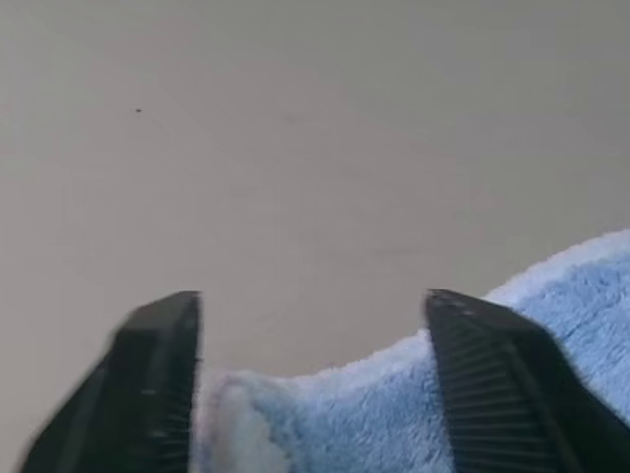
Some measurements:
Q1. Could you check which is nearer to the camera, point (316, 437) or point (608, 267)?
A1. point (316, 437)

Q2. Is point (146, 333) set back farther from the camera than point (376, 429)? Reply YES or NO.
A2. NO

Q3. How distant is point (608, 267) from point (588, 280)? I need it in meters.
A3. 0.007 meters

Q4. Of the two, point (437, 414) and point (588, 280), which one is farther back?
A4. point (588, 280)

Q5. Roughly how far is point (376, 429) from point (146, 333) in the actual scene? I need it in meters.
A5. 0.044 meters

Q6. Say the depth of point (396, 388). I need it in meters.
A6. 0.107 meters

